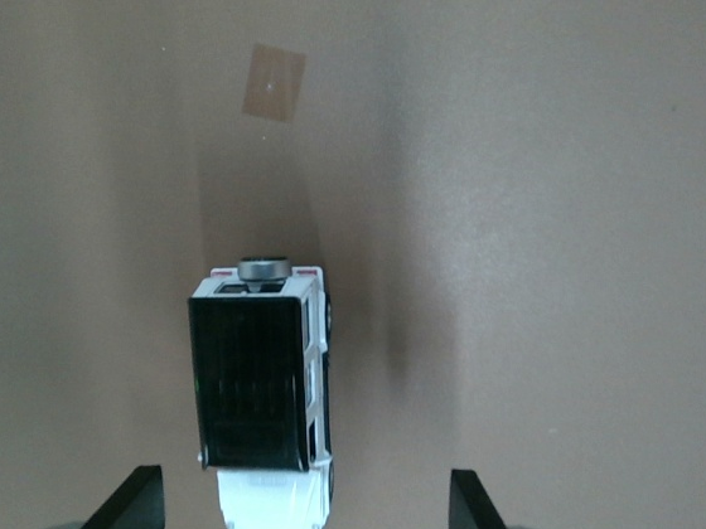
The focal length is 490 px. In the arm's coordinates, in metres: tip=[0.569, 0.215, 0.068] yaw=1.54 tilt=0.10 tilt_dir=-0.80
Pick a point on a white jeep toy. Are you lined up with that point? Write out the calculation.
White jeep toy: pixel (261, 402)
Spot straight below the gripper: (324, 423)
Offset right in the image ≈ -0.022 m
Offset up in the image ≈ 0.017 m
Image right, in the arm's axes = (cos(yaw), sin(yaw)) = (cos(1.54), sin(1.54)) = (0.031, 1.000)
Image up, in the arm's axes = (-sin(yaw), cos(yaw)) = (-1.000, 0.031)
Move = offset right × image right + offset up × image up = -0.022 × (0.031, 1.000) + 0.017 × (-1.000, 0.031) = (-0.018, -0.021) m
New position = tip + move = (0.569, 0.215) + (-0.018, -0.021) = (0.551, 0.194) m
Length of the move = √((-0.018)² + (-0.021)²) = 0.028 m
Lined up (within 0.02 m)? 0.028 ≥ 0.02, so no
